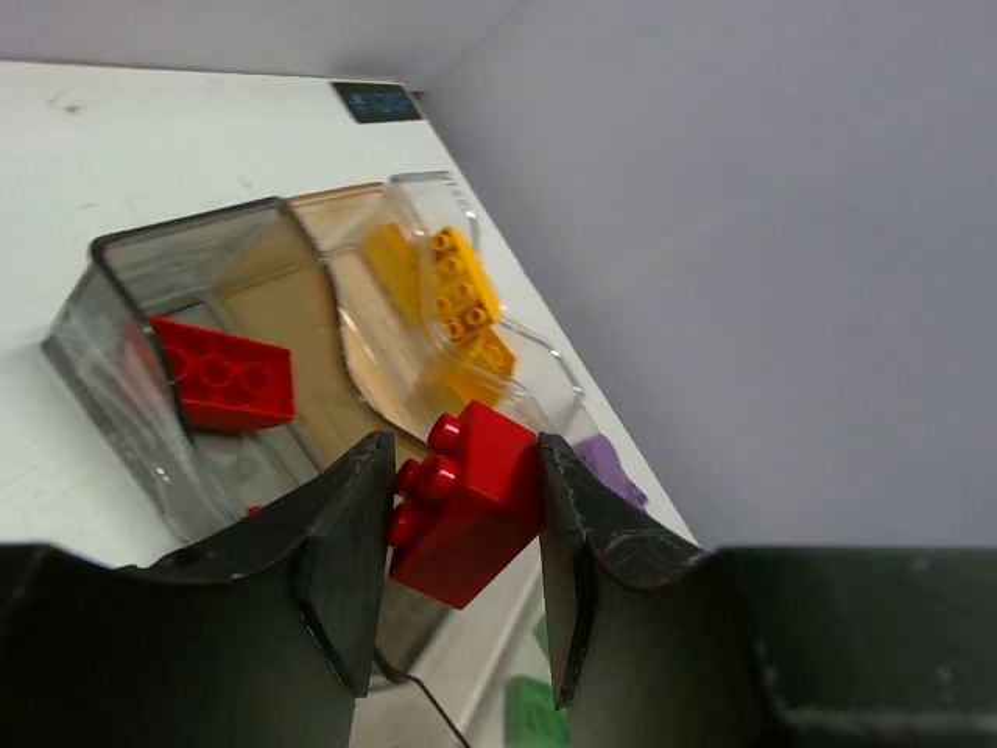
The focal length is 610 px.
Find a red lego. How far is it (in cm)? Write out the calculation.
Location: (469, 513)
Endpoints: (419, 590), (513, 421)
Apparent size = √((513 − 419)² + (590 − 421)²) = 193 px
Physical size ≈ 4.3 cm
Depth = focal length × physical size / apparent size = 610 × 4.3 / 193 = 13.6 cm
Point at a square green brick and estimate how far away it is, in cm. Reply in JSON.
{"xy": [541, 717], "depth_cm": 31.0}
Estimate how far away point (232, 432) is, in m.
0.249
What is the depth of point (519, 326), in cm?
38.7
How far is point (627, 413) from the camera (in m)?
0.636
